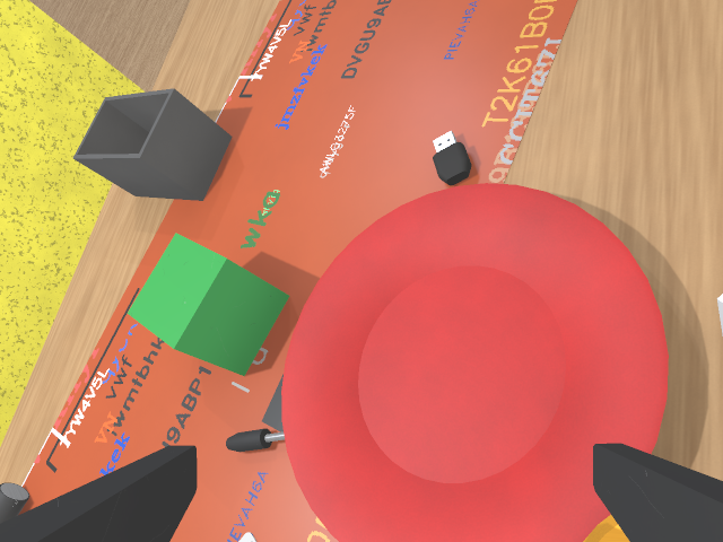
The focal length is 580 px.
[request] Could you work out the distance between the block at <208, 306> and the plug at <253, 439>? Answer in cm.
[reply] 7.4
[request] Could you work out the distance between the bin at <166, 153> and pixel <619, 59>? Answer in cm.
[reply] 29.3
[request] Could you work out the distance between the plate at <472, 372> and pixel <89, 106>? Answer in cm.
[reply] 70.0
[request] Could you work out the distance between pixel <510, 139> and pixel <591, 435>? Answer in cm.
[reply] 16.0
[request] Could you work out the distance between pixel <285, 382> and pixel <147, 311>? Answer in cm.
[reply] 9.2
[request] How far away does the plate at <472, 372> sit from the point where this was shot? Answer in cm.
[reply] 26.1
